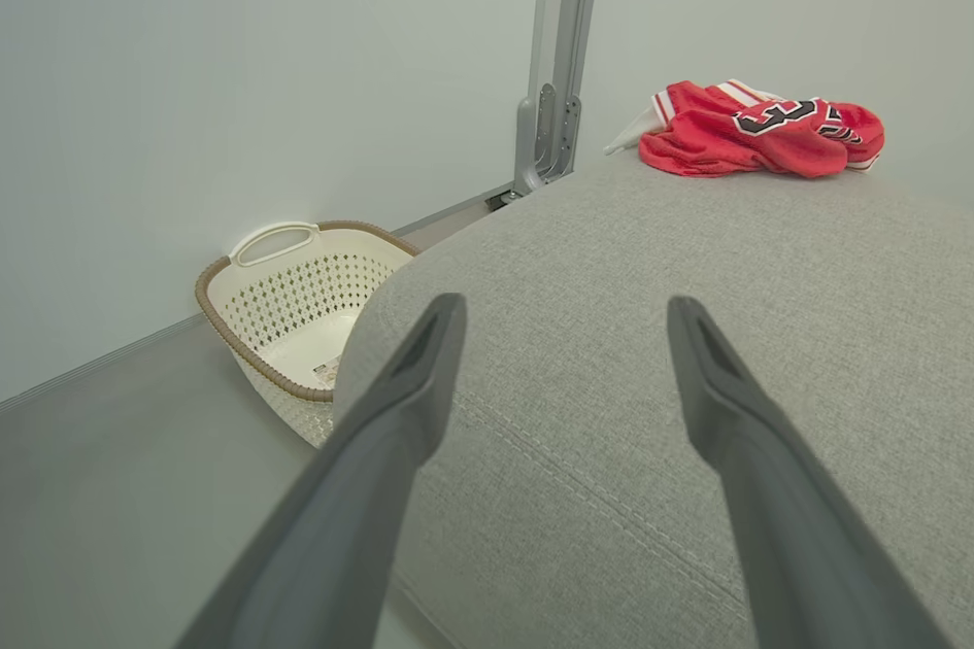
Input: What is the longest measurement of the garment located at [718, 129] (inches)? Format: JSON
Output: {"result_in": 10.0}
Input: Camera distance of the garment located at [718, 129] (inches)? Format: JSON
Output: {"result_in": 18.4}
